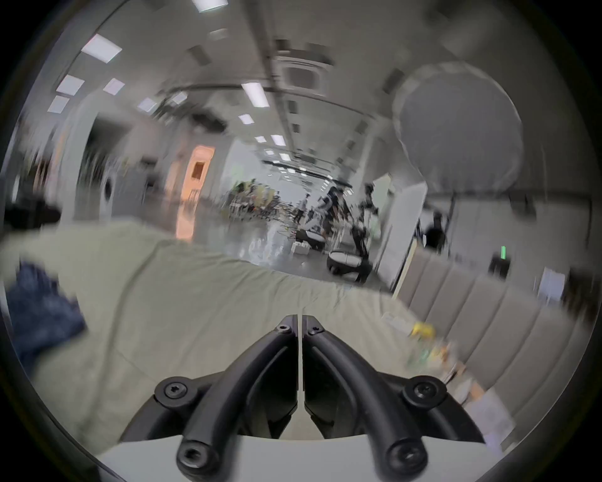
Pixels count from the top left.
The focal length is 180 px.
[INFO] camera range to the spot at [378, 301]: 34.2 inches
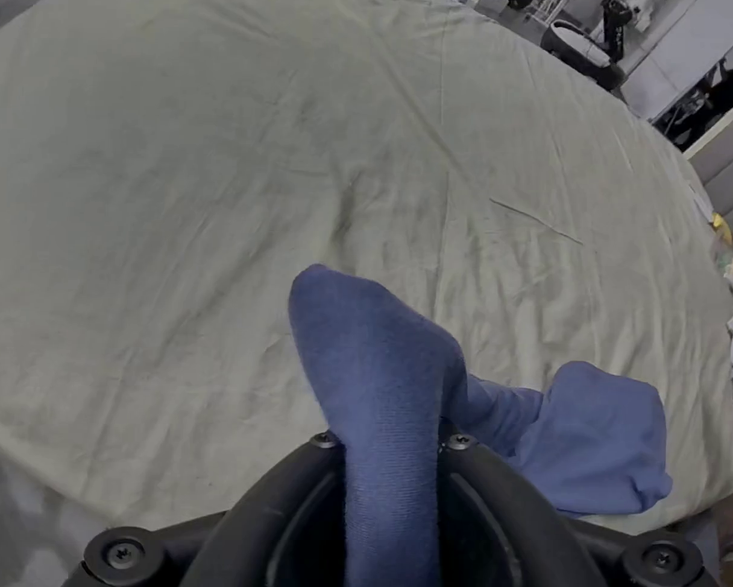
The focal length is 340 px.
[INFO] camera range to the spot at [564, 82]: 25.8 inches
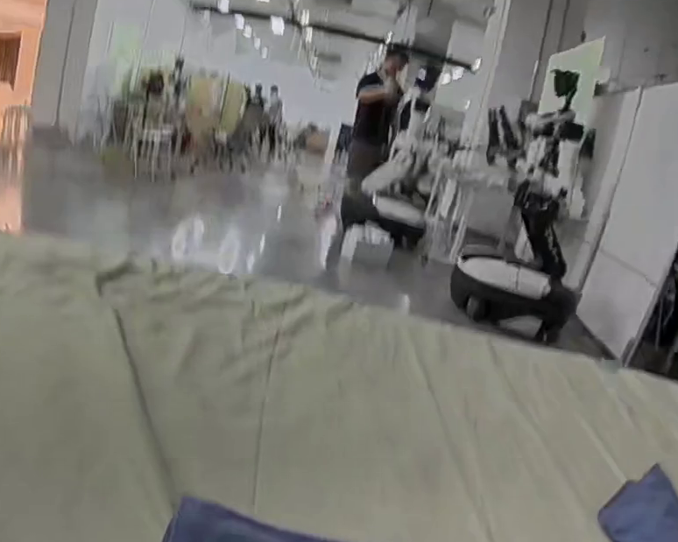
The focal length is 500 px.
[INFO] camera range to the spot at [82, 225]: 116.8 inches
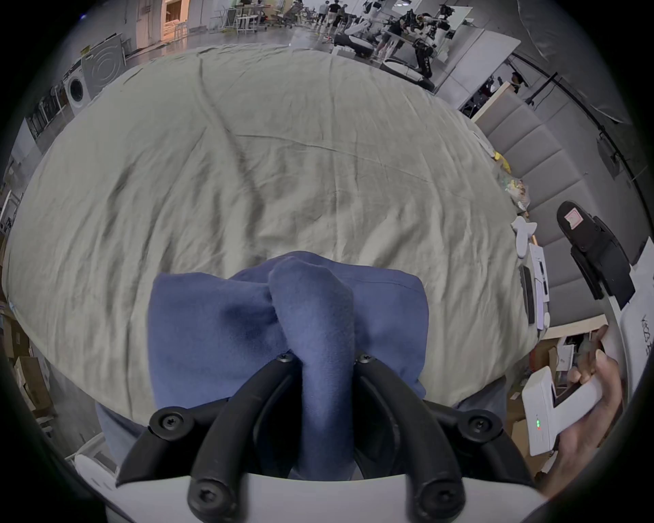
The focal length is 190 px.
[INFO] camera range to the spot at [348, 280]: 6.9 inches
